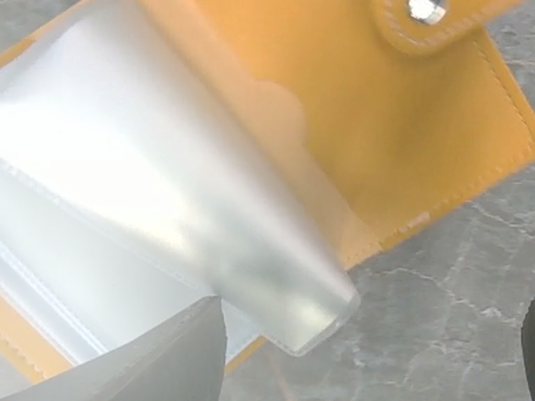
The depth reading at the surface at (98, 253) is 6.3 inches.
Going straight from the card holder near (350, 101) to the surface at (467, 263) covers 3.1 inches.
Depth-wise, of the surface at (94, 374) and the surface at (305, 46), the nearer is the surface at (94, 374).
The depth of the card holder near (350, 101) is 6.1 inches.
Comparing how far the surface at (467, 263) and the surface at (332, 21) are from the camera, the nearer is the surface at (332, 21).
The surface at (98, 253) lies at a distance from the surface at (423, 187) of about 3.4 inches.
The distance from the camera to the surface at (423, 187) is 6.4 inches.
